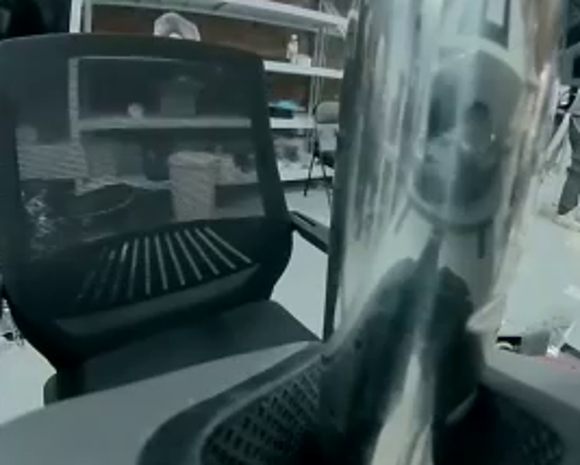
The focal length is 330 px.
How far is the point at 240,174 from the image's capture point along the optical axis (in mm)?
639

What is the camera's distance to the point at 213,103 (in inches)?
24.01

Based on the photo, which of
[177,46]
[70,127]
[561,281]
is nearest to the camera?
[70,127]

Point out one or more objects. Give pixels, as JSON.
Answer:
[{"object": "shiny metal vacuum wand", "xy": [455, 46]}]

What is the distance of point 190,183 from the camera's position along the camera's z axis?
1.989 ft

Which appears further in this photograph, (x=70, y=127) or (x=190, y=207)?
(x=190, y=207)

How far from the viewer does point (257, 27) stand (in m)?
2.69

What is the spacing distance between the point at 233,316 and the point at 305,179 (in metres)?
2.39

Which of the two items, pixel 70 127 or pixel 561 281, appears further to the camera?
pixel 561 281

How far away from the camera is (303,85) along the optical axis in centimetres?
306.1

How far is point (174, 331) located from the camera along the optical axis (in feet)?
2.21

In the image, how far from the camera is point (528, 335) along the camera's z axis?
2.393 feet

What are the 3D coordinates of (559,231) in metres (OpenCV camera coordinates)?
(2.461, 0.065, 2.416)

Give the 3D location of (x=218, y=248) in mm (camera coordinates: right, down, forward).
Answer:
(-136, 32, 644)

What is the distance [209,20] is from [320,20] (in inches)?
37.59

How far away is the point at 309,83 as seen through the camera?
3076mm

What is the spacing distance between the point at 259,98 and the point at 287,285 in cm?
124.9

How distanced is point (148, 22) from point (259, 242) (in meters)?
2.57
